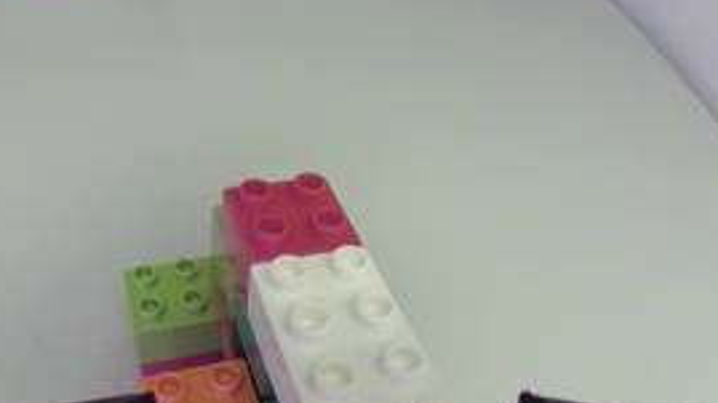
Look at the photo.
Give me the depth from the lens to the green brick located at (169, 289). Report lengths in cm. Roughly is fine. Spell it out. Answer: twenty-one centimetres
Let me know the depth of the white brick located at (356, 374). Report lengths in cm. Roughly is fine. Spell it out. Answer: twelve centimetres
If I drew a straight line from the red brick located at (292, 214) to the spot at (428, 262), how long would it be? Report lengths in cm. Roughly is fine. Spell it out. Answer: fifteen centimetres
